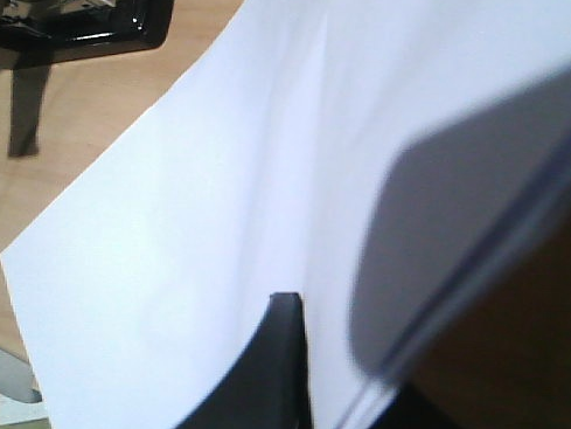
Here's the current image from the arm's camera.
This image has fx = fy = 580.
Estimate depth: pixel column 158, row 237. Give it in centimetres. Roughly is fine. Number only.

27

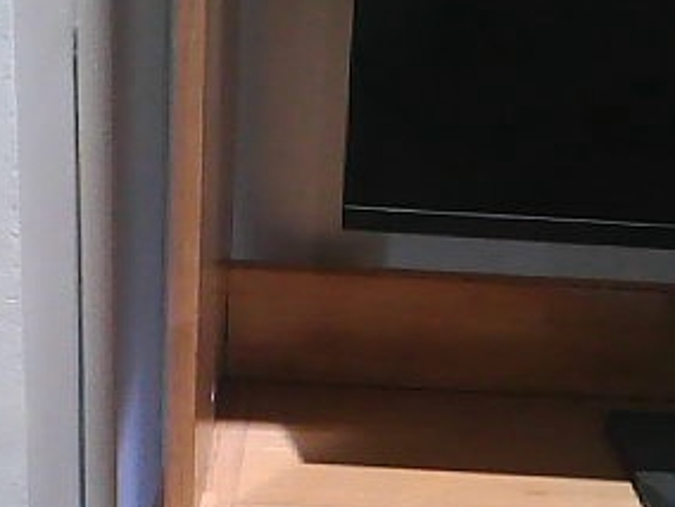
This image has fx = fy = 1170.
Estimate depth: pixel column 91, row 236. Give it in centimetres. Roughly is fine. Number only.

69

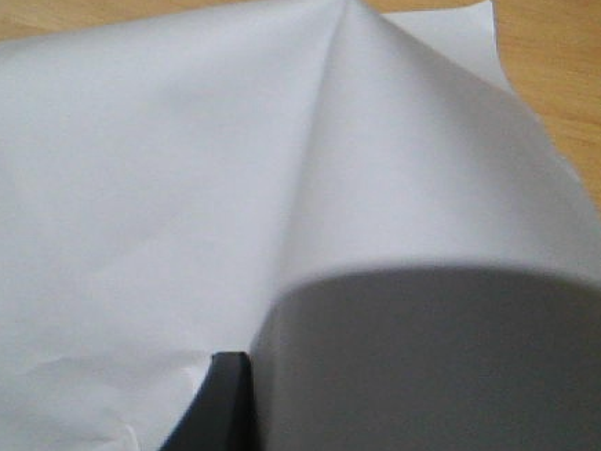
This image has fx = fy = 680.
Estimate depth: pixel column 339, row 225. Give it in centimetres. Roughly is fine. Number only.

12

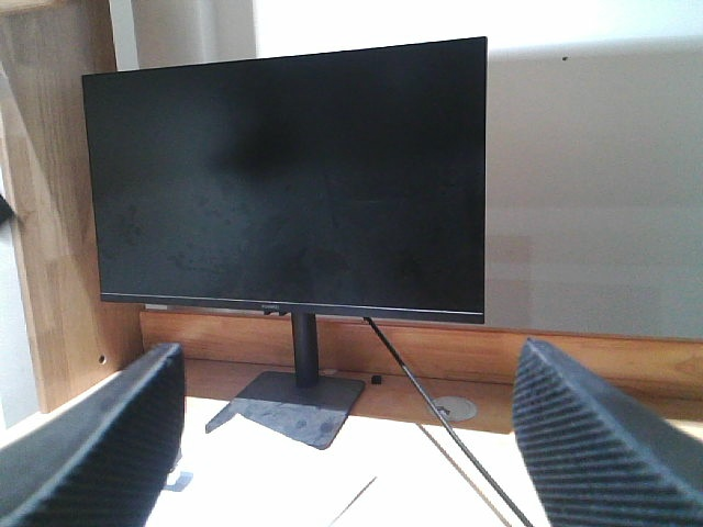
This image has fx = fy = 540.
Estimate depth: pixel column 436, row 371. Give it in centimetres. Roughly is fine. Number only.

85

